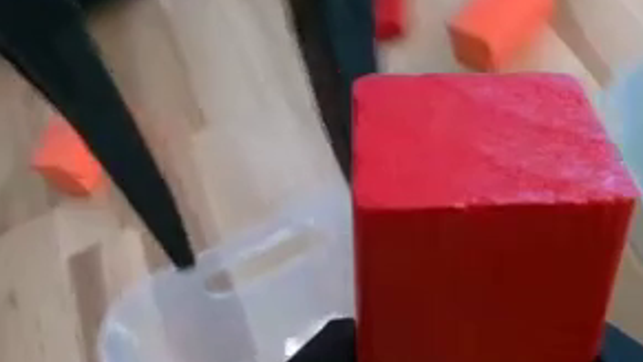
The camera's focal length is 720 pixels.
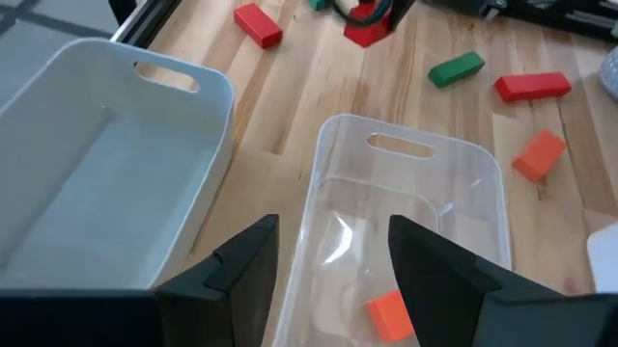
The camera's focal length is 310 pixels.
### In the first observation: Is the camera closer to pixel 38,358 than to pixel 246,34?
Yes.

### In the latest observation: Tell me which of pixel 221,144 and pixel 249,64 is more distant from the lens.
Pixel 249,64.

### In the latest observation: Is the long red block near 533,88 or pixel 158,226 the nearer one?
Pixel 158,226.

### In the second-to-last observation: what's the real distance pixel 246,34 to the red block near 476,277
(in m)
0.431m.

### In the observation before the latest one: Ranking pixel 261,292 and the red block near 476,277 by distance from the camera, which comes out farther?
Pixel 261,292.

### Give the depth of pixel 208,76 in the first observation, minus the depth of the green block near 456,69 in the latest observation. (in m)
0.099m.

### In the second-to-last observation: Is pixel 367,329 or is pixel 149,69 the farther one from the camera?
Pixel 149,69.

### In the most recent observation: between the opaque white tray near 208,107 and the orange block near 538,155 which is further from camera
The orange block.

